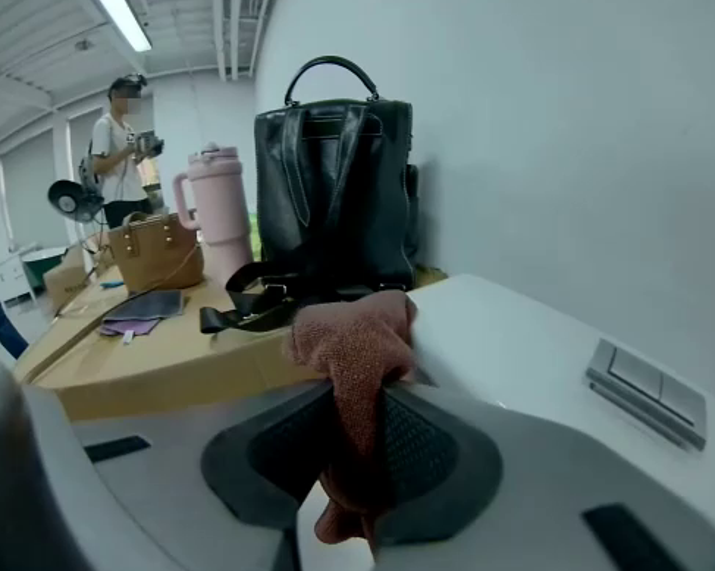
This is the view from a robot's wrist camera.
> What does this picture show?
A gripper holds a reddish-brown cloth in front of a cardboard surface with a black backpack, a pink tumbler and a tan handbag on it, while a person stands in the background.
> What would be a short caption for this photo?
Gripper holding a cloth near bags
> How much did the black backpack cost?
The photo can't tell us what the backpack cost.
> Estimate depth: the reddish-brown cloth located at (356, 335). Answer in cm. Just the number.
10.4
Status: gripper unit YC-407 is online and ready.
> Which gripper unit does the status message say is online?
The status message says unit YC-407 is online.
